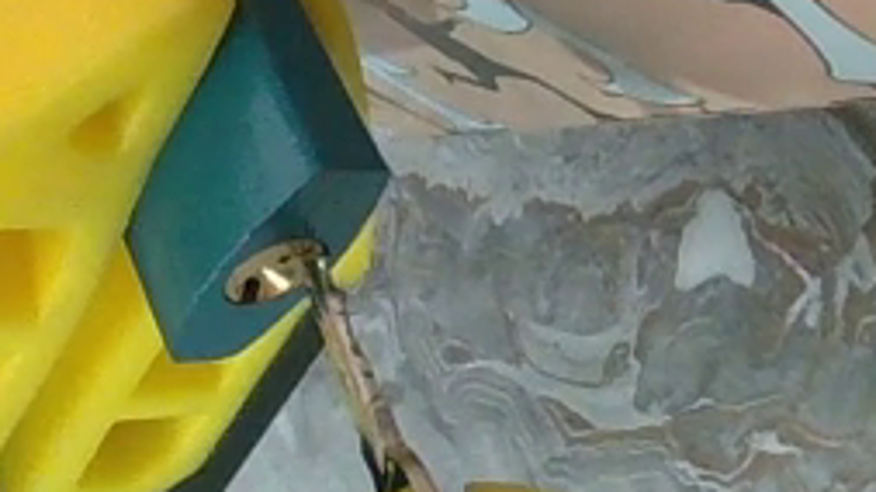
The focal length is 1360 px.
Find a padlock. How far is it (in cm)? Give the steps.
Pixel: (251, 157)
Edge pixels: (169, 132), (371, 207)
Span in pixels = √((371 − 169)² + (207 − 132)²) = 215 px
Real span ≈ 1.7 cm
Depth = focal length × real span ÷ span in pixels = 1360 × 1.7 ÷ 215 = 10.8 cm
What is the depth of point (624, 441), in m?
0.247
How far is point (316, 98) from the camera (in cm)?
10.0
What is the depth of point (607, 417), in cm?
25.4
